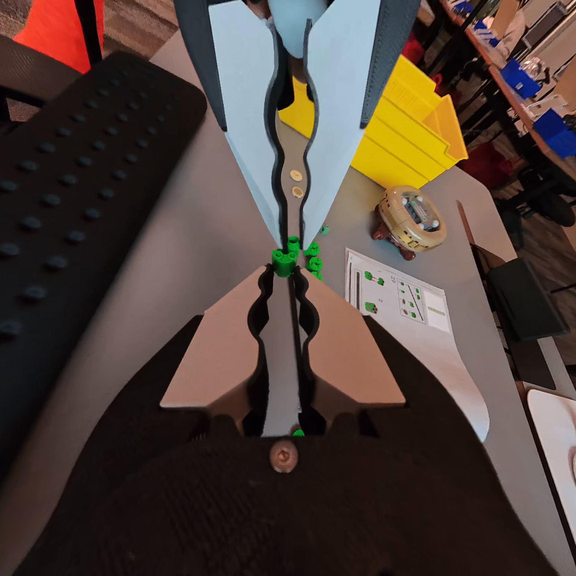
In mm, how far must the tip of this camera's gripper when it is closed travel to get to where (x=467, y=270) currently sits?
409

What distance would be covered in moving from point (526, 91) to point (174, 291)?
3.159 m

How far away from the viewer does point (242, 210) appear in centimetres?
26.0

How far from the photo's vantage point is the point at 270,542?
0.130ft

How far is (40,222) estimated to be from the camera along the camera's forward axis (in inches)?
6.11

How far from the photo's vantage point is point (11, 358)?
0.125m

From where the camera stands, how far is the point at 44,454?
0.427 ft

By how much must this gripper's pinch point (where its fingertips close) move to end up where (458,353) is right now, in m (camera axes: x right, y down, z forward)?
(0.225, 0.099, 0.164)

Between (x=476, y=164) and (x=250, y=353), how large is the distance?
3572 millimetres

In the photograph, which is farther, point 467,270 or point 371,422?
point 467,270

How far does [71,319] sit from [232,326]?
124mm

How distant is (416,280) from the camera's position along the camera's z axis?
1.122 ft

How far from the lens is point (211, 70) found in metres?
0.101

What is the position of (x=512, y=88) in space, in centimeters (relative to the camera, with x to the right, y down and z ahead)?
(183.8, -163.1, 198.0)

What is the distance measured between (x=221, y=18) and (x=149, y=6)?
237.0 cm

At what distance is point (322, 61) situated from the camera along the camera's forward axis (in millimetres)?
94

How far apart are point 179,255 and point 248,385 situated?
17.2cm

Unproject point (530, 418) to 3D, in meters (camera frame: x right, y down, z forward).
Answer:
(0.331, 0.178, 0.329)

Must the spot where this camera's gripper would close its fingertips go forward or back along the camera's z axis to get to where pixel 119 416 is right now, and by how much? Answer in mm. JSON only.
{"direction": "back", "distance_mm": 92}

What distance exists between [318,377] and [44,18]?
4.704 ft

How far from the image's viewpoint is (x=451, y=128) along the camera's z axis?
393 millimetres

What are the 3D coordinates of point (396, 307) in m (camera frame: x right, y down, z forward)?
(0.135, 0.024, 0.301)

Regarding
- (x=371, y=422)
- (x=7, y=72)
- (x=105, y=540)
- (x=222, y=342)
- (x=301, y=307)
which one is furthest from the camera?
(x=7, y=72)

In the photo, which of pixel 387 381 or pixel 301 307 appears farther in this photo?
pixel 301 307

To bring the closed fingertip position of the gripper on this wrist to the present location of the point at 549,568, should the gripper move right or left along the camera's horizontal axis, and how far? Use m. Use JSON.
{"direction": "right", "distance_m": 0.045}

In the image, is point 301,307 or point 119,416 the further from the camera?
point 301,307

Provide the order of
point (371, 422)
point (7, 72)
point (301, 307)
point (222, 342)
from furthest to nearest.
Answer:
point (7, 72)
point (301, 307)
point (222, 342)
point (371, 422)
